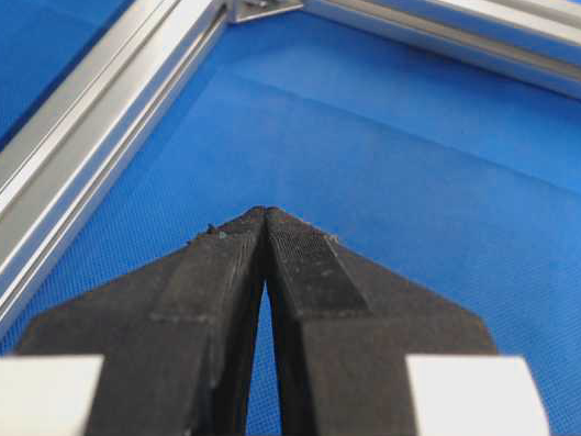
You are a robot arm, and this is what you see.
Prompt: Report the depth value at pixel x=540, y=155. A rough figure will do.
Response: From the lens, pixel x=540, y=155 is about 30 cm away.

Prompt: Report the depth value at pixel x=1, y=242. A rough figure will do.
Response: From the lens, pixel x=1, y=242 is about 22 cm away.

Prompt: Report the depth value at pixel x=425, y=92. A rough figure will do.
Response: From the lens, pixel x=425, y=92 is about 32 cm away.

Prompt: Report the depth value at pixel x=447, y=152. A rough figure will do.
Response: From the lens, pixel x=447, y=152 is about 30 cm away.

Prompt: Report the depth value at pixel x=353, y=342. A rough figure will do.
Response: From the lens, pixel x=353, y=342 is about 7 cm away.

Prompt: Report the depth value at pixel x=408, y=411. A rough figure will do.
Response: From the lens, pixel x=408, y=411 is about 6 cm away.

